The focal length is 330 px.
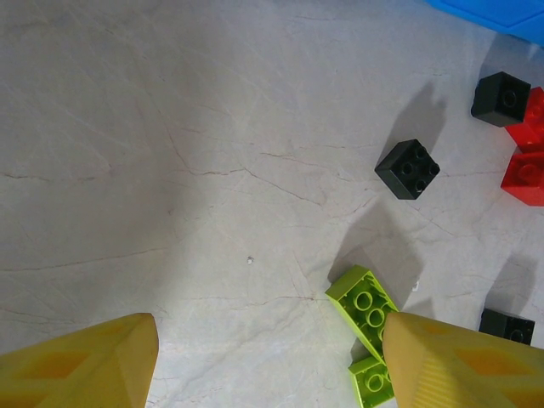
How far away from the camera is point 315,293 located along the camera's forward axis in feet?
0.78

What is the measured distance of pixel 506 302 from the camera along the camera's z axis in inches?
11.39

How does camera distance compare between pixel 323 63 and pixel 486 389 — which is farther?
pixel 323 63

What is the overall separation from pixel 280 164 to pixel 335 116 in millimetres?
54

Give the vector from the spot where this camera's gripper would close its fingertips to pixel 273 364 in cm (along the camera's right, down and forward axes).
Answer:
(0.3, 7.6, 13.9)

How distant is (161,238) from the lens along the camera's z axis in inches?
8.23

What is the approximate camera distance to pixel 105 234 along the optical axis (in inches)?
7.87

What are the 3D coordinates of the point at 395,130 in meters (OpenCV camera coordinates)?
(0.098, -0.057, 0.252)

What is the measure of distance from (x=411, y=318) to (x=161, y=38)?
8.10 inches

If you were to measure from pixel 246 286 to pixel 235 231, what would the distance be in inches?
1.50

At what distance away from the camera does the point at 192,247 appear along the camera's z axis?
0.703ft

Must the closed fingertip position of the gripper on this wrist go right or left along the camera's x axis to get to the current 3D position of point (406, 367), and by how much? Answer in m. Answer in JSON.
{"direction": "right", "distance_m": 0.033}

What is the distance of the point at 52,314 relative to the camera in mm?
194

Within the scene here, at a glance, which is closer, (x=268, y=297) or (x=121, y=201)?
(x=121, y=201)

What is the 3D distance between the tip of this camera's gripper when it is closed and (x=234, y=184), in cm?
13.8

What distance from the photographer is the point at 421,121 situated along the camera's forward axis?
25.8 centimetres

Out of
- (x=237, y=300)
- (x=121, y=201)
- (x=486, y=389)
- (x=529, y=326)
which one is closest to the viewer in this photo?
(x=486, y=389)

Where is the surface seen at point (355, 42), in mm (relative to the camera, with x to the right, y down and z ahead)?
(64, -118, 241)

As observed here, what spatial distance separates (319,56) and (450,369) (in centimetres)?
21.8

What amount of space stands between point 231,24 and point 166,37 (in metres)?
0.04

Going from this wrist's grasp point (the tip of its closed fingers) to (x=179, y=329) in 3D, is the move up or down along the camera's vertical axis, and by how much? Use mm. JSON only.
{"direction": "down", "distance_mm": 45}

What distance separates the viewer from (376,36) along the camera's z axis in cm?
24.5

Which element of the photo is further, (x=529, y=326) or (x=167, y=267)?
(x=529, y=326)

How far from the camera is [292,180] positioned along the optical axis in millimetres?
231

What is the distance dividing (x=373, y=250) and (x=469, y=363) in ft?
0.60

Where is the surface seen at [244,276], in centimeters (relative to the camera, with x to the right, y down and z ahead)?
(-1.5, 4.8, 22.4)

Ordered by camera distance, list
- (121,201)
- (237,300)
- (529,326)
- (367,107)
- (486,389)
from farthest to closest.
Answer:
(529,326) > (367,107) > (237,300) > (121,201) > (486,389)
